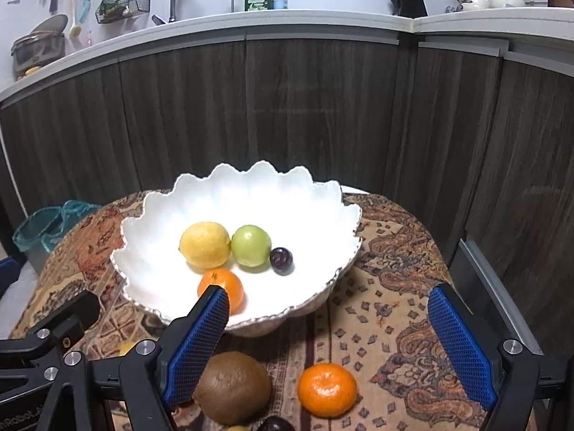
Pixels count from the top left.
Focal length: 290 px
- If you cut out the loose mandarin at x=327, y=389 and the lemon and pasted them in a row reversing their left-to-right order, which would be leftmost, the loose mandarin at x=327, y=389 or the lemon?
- the loose mandarin
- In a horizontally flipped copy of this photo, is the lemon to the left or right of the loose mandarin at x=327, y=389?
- right
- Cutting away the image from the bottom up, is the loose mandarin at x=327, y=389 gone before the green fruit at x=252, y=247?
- yes
